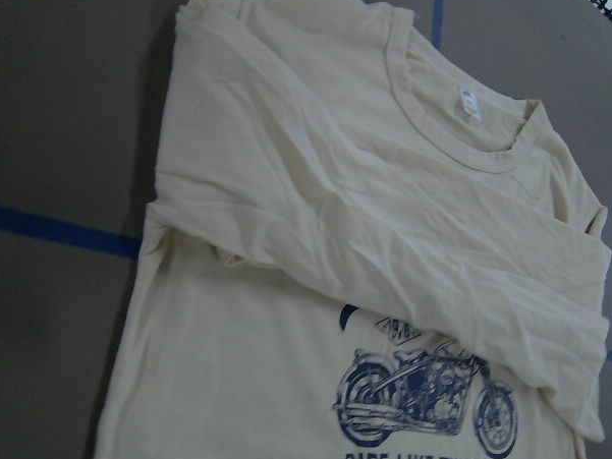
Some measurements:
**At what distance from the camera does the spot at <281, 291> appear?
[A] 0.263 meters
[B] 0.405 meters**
A

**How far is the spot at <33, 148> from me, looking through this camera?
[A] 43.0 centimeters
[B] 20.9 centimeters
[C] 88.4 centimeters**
B

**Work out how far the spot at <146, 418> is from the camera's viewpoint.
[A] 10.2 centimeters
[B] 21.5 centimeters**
B

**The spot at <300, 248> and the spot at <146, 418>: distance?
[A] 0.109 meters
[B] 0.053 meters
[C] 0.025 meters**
A

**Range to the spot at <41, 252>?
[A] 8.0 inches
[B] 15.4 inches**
A

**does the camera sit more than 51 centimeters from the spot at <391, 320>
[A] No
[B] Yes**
A

